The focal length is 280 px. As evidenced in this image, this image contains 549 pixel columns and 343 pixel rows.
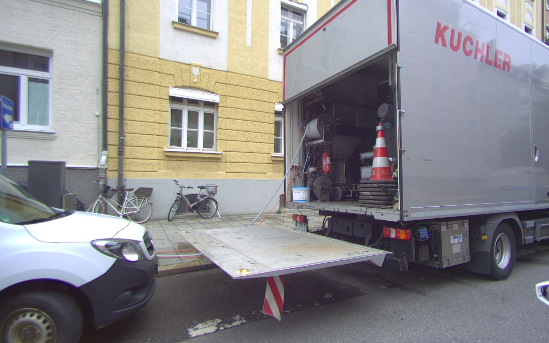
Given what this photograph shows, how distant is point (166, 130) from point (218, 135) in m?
1.59

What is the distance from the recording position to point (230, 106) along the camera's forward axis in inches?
371

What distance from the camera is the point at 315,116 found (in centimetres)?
489

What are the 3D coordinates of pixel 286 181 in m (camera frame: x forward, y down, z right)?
(5.26, 0.14, 0.19)

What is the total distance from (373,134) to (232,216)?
623 centimetres

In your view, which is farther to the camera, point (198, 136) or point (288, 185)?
point (198, 136)

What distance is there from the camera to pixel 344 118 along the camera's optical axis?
218 inches

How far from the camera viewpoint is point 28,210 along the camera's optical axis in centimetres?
333

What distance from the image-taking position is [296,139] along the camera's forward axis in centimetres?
545

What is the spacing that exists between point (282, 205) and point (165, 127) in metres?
5.25

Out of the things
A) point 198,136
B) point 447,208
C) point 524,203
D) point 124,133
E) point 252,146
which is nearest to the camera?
point 447,208

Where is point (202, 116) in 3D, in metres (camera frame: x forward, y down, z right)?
(9.67, -1.88, -2.55)

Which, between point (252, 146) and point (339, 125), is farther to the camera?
point (252, 146)

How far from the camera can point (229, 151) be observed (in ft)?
30.9

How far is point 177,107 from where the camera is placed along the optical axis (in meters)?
8.92

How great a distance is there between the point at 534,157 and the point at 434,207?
113 inches

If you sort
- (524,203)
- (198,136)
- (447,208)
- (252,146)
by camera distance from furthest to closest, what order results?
(252,146) → (198,136) → (524,203) → (447,208)

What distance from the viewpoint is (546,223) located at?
514 centimetres

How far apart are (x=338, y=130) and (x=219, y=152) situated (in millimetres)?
4702

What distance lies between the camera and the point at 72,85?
7428mm

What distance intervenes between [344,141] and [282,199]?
197cm

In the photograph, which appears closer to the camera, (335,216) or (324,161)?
(335,216)

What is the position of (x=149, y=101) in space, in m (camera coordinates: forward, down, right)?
(8.27, -2.04, -3.74)
